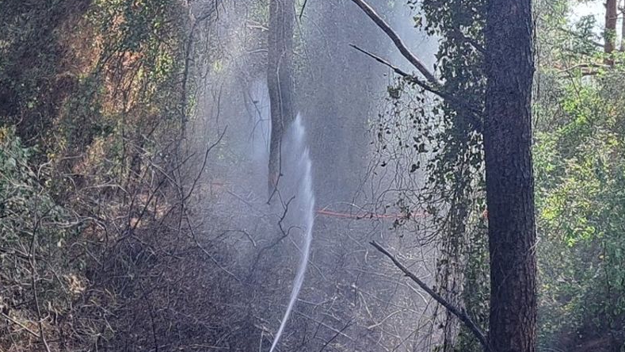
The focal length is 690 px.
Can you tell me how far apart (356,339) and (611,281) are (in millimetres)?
3427

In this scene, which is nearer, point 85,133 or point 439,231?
point 439,231

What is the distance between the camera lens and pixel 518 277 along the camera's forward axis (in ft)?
17.9

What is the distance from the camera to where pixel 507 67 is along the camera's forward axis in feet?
18.2

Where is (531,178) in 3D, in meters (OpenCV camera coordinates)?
(1.73, 0.02, 5.53)

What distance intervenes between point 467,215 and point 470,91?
1197 mm

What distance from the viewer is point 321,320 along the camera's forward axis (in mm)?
9930

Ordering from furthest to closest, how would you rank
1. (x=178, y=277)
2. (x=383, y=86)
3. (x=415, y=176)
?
(x=383, y=86) > (x=415, y=176) > (x=178, y=277)

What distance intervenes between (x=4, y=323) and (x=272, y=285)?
5.00 metres

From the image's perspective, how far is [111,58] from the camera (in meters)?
9.90

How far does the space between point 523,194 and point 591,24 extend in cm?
1345

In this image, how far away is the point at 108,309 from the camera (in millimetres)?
8091

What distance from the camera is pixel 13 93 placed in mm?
9052

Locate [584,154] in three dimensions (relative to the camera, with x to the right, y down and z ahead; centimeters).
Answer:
(454, -35, 1172)

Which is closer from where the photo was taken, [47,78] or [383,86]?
[47,78]

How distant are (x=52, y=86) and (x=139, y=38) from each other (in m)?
1.44

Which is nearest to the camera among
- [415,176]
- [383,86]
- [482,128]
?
[482,128]

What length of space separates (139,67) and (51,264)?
3843 mm

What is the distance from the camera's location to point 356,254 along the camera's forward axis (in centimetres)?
1207

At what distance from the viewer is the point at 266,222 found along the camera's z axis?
13412mm

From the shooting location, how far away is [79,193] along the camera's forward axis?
843 cm

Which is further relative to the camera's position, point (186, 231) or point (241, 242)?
point (241, 242)

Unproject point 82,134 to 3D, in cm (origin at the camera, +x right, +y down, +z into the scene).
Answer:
(-312, -56, 938)
